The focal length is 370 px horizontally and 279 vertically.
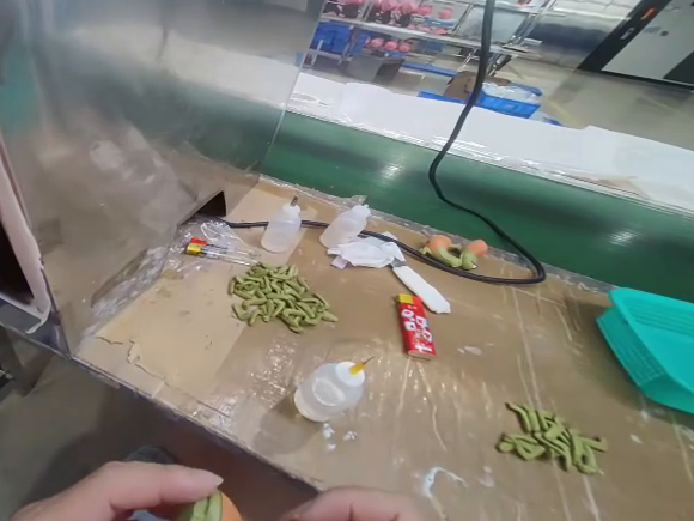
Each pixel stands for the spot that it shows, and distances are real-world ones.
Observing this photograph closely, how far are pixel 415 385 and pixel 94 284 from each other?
0.31 m

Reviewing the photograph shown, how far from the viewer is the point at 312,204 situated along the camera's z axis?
57.9 cm

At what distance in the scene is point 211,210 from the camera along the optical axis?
459mm

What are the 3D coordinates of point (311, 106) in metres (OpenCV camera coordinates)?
(-0.069, -0.506, 0.897)

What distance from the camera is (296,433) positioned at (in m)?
0.34

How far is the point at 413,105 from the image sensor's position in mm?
1150

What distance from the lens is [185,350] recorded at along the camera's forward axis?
334mm

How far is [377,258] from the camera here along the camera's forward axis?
514 millimetres

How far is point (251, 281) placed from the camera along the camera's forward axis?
41.0 centimetres

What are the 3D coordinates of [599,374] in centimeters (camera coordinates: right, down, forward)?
(23.8, 14.1, 53.6)

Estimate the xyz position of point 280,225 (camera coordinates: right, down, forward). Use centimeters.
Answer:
(-7.2, -5.1, 43.9)

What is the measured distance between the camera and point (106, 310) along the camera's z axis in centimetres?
29.3

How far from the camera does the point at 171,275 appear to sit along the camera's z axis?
383 mm
